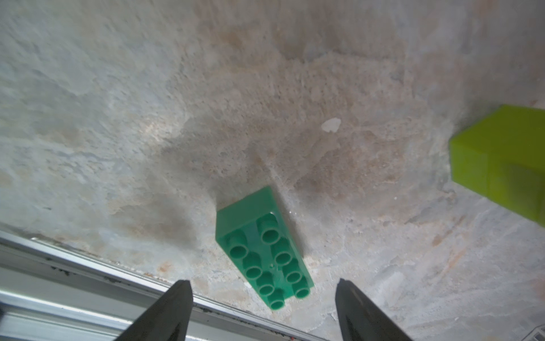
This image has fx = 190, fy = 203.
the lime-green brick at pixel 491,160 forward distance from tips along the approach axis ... 1.9 centimeters.
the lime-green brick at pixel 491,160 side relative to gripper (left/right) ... Right.
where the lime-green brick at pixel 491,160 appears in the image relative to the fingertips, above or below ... Above.
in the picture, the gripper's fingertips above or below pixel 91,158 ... Below.
